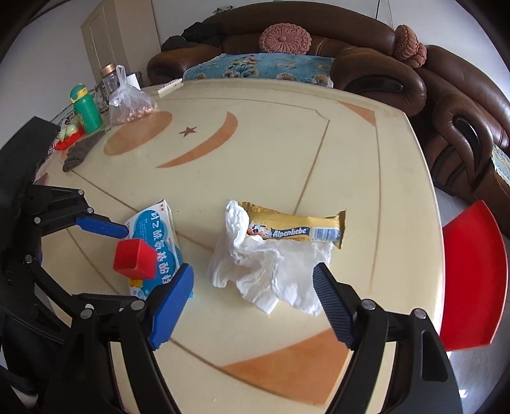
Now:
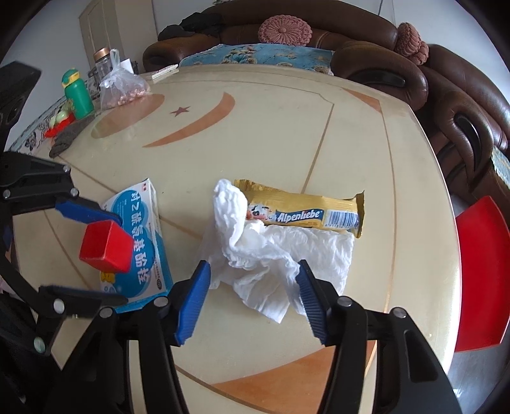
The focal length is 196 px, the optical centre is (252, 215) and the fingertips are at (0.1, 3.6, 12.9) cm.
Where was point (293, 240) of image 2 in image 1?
[285, 250]
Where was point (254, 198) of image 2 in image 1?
[254, 218]
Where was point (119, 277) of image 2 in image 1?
[146, 282]
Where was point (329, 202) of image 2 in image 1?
[314, 221]
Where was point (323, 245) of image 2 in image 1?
[308, 255]
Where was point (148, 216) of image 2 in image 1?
[167, 233]
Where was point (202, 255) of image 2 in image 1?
[214, 263]
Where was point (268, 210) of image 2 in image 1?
[265, 228]
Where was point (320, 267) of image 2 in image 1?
[306, 272]
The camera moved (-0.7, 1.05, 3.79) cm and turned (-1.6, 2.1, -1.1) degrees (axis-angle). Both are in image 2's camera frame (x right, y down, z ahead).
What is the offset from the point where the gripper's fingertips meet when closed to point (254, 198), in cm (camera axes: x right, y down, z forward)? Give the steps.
Match in image 1: (254, 218)
Lens distortion: small
Corrected for the turn = (254, 218) rotated by (1.6, -2.1, 1.1) degrees = (247, 212)
Parallax in y = 212 − 198 = 14 px
Pixels from centre = 212 − 215 = -3 px
Depth = (focal length × move down − pixels from centre × move ahead) ÷ parallax = (196 × 1.05 − (-3) × 3.79) ÷ 14 = (205.8 − (-11.37)) ÷ 14 = 217.17 ÷ 14 = 15.5 cm
Right of the camera = (x − centre x) × depth ÷ focal length = (254 − 252) × 15.5 ÷ 196 = 0.2 cm
Down from the camera = (y − centre y) × depth ÷ focal length = (198 − 215) × 15.5 ÷ 196 = -1.3 cm
From the fingertips = (right, down, depth) − fingertips = (0.2, -1.3, 15.5) − (0.1, 3.6, 12.9) = (0.1, -4.9, 2.6) cm
Is that point where the fingertips would close? no
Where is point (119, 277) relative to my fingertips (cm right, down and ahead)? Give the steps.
Match in image 1: (146, 282)
Lens distortion: too large to triangulate
Depth ≈ 11.6 cm
Right of the camera ≈ -9.9 cm
Down from the camera ≈ 4.6 cm
From the fingertips = (right, down, depth) − fingertips = (-9.9, 4.6, 11.6) − (0.1, 3.6, 12.9) = (-10.0, 1.0, -1.3) cm
Is that point where the fingertips would close? no
